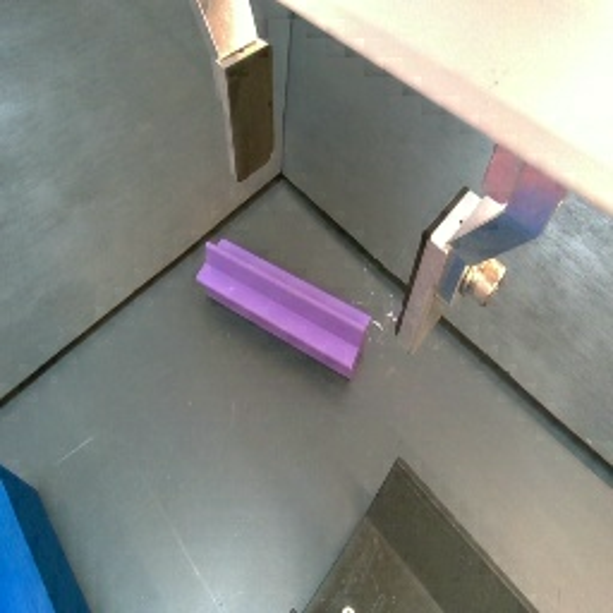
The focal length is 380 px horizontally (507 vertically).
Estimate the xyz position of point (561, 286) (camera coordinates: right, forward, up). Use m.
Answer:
(0.205, 0.290, 0.013)

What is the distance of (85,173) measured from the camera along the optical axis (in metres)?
0.322

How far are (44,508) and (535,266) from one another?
39.7cm

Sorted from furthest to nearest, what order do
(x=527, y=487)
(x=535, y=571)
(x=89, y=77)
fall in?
1. (x=89, y=77)
2. (x=527, y=487)
3. (x=535, y=571)

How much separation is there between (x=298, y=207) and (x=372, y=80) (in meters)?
0.121

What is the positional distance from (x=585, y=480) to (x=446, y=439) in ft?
0.333

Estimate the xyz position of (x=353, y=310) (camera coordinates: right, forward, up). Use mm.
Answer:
(44, 306, -1)

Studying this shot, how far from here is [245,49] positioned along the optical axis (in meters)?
0.157

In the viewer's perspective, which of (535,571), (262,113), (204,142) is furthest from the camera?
(204,142)

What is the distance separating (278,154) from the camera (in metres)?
0.424

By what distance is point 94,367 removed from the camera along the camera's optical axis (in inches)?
12.62

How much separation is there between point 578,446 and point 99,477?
0.368 metres

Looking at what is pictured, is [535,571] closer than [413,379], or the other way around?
[535,571]

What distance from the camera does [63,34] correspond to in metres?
0.308

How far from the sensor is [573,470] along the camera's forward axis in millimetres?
281

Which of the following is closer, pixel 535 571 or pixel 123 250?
pixel 535 571

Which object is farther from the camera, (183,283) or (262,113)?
(183,283)

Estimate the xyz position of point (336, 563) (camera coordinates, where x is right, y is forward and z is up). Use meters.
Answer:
(0.025, 0.247, -0.127)

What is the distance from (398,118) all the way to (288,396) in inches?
8.74

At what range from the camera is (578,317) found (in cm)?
28.5

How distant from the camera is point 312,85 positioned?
16.00 inches

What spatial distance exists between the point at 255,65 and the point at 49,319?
0.262 meters

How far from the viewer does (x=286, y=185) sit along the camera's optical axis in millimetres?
430
